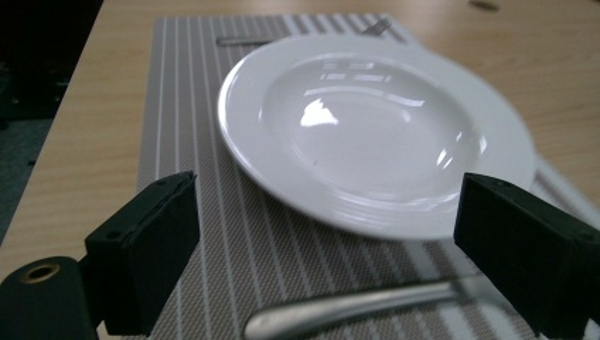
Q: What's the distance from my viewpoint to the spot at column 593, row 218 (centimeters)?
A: 21
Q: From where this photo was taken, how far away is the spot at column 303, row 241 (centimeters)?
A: 18
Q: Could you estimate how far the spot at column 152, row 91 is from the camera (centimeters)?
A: 27
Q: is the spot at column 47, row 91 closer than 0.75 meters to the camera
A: No.
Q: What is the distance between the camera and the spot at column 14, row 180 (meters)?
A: 1.01
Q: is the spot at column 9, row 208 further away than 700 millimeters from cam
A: Yes.
